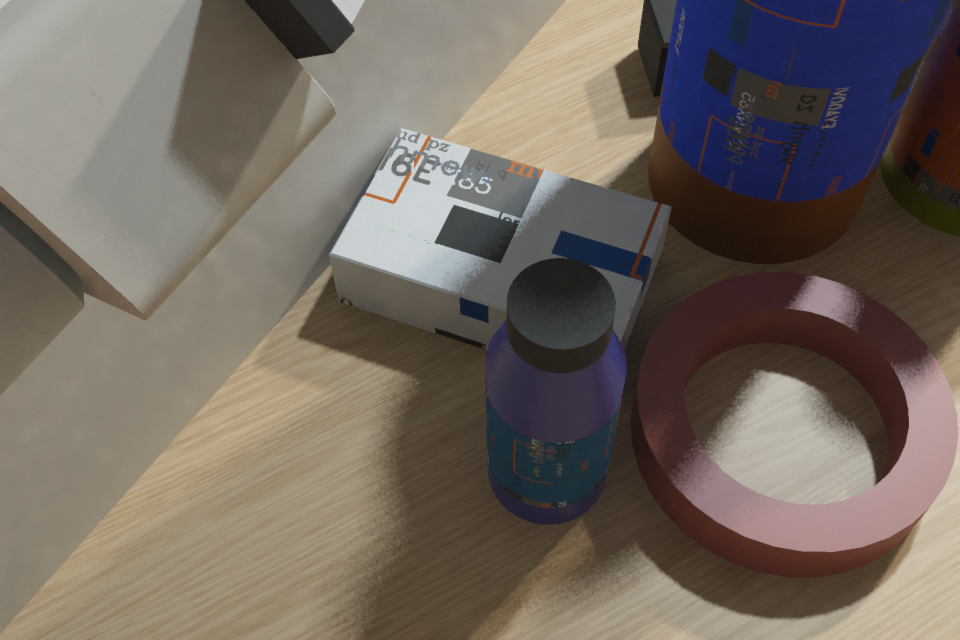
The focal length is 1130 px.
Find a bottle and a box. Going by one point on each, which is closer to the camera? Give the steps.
Bottle: at (553, 392), depth ≈ 31.9 cm
Box: at (480, 233), depth ≈ 41.6 cm
Comparison: 31.9 < 41.6
Closer to the camera: bottle
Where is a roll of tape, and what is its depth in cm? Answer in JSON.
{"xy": [830, 335], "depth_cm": 41.2}
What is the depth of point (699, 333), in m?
0.402
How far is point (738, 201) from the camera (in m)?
0.419
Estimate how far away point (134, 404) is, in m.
0.375
